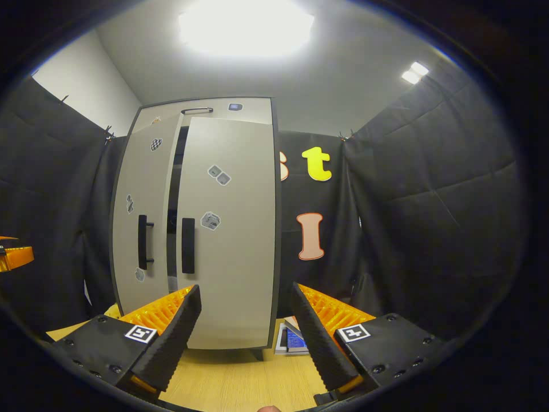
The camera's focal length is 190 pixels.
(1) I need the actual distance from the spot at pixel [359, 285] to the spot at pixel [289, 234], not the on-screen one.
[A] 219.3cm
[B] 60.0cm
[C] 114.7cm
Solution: [B] 60.0cm
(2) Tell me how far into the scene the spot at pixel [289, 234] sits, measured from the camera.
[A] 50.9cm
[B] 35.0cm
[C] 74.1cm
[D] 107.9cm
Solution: [D] 107.9cm
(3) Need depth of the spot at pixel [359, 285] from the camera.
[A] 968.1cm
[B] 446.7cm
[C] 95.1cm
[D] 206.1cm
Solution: [C] 95.1cm
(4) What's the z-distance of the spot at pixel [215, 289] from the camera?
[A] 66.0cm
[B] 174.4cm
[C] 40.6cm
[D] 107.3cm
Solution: [C] 40.6cm
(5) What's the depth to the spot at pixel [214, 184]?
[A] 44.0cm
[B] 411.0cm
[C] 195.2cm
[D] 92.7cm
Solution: [A] 44.0cm
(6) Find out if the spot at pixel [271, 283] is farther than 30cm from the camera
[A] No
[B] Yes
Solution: [B] Yes
